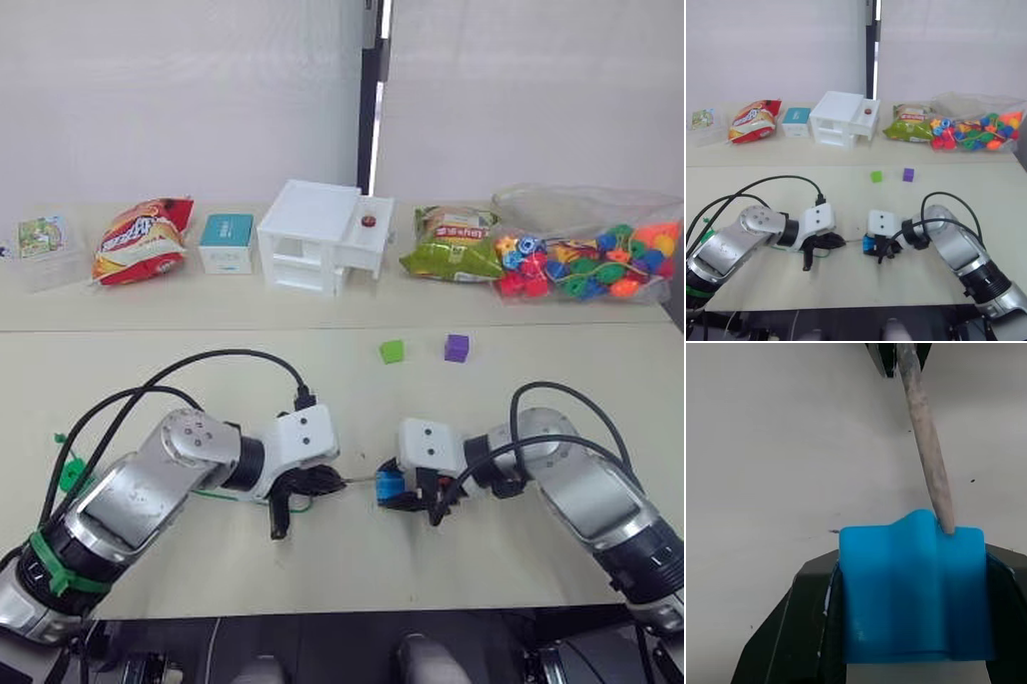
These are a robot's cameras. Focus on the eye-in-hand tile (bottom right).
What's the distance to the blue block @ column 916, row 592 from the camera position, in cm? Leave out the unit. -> 7.6
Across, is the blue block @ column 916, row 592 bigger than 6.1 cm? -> No
